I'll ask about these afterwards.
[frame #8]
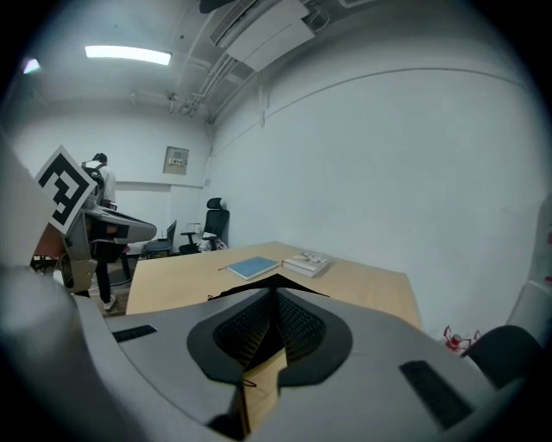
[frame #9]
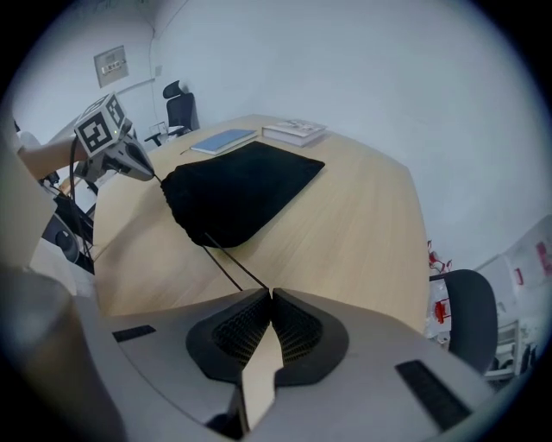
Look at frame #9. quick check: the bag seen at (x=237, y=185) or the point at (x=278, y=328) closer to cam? The point at (x=278, y=328)
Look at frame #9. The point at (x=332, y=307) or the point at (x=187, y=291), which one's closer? The point at (x=332, y=307)
